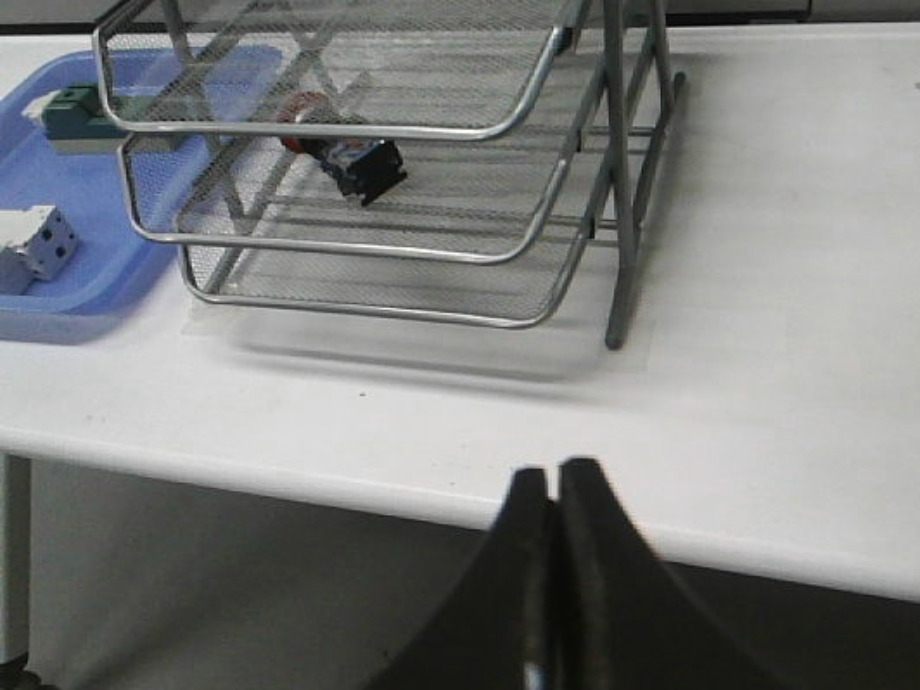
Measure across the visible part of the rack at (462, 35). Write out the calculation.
Real size ≈ 35.5 cm
Edges: (118, 124), (666, 124)
Size in the image = 666 - 118 = 548 px
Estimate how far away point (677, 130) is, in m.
0.633
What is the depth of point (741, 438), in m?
0.444
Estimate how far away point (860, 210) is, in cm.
54.7
